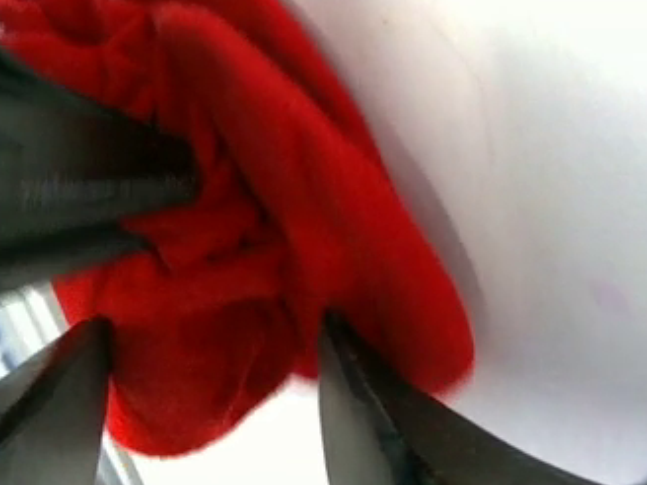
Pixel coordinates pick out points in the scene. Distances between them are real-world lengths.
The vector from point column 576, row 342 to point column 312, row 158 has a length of 4.7 cm.
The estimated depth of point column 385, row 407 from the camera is 10.0 cm.
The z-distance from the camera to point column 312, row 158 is 11.8 cm.
